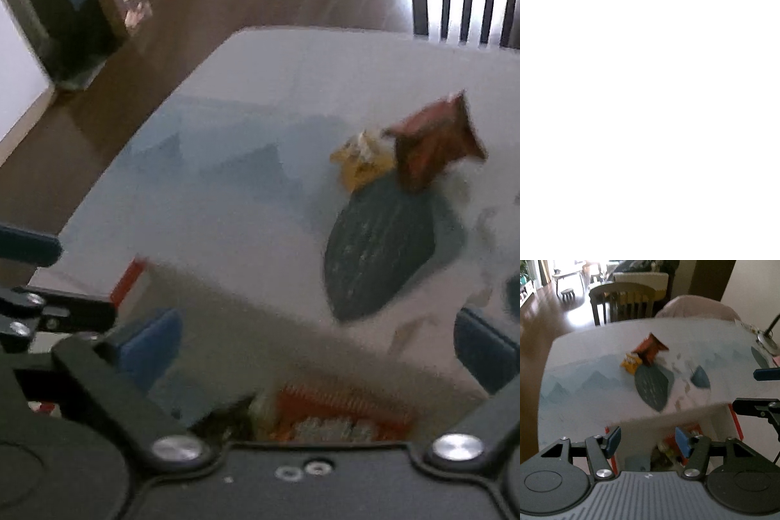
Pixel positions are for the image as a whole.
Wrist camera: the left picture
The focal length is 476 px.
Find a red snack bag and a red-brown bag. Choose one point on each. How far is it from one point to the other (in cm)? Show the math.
Red snack bag: pixel (342, 417), depth ≈ 32.0 cm
Red-brown bag: pixel (432, 142), depth ≈ 44.0 cm
Gap in the image plane ≈ 23.1 cm
Depth gap = 44.0 - 32.0 = 12.0 cm
Total distance = sqrt(gap in the image plane^2 + depth gap^2) = sqrt(23.1^2 + 12.0^2) = 26.0 cm
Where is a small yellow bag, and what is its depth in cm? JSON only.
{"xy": [359, 160], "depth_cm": 47.0}
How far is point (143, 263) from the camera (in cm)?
33.3
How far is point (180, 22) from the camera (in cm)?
218.3
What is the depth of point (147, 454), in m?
0.05
